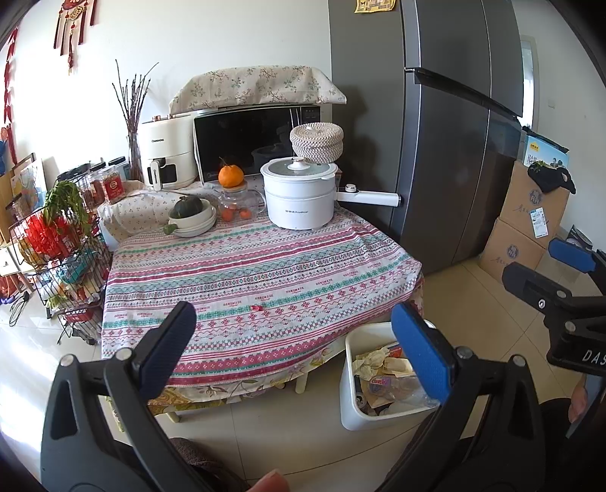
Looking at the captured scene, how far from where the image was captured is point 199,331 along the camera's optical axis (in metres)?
0.409

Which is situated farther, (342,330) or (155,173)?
(155,173)

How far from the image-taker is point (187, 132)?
2.460 feet

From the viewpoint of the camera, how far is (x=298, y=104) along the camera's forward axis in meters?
0.709

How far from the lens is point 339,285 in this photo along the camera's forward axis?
51.4 cm

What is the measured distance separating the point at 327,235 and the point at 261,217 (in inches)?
9.62

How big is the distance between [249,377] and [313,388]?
0.313m

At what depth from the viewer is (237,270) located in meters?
0.571

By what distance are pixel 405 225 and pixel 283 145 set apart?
499 millimetres

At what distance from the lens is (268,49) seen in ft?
2.649

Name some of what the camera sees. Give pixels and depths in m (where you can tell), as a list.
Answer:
- tiny red scrap (258, 309): 0.466 m
- grey fridge (447, 133): 0.547 m
- white bin (346, 397)
- woven basket (317, 140): 0.622 m
- green squash (187, 206): 0.687 m
- striped tablecloth (257, 272): 0.564 m

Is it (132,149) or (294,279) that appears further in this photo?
(132,149)

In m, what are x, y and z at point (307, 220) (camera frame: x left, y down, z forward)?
(-0.041, -0.052, 0.678)

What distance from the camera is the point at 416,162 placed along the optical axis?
1.897 feet

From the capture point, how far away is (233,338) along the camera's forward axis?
40.1cm

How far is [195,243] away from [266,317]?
0.368 metres

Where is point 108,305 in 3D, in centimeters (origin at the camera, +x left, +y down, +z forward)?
(46.3, 16.7, 43.1)
